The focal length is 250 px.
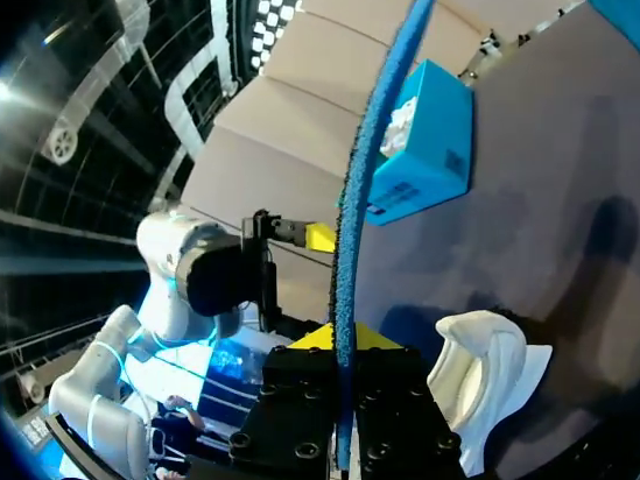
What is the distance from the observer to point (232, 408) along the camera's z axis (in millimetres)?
1520

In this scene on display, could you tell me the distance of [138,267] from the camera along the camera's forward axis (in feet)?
17.236

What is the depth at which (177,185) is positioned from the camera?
19.043 ft

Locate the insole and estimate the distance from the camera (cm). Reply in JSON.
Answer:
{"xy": [359, 191], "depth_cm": 6.8}

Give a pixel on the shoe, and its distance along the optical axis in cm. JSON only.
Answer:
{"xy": [482, 379], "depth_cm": 13.5}

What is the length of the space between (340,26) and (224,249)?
2442 millimetres

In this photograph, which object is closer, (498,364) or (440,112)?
(498,364)

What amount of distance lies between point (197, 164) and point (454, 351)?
201.7 centimetres

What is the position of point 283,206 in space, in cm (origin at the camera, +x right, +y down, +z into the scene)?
(-27.6, -25.0, 183.9)

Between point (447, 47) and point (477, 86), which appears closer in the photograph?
point (477, 86)

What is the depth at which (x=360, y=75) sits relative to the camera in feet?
6.093

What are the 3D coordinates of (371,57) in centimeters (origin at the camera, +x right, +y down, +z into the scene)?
(42.4, -167.5, 176.3)

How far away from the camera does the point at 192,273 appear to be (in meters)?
0.201

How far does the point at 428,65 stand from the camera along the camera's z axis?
39.0 centimetres

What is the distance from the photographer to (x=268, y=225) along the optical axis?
23.5cm

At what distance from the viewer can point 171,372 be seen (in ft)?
4.302

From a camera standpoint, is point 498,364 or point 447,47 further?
point 447,47

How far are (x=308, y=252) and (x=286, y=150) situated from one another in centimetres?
79.5

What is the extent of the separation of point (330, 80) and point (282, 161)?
943mm
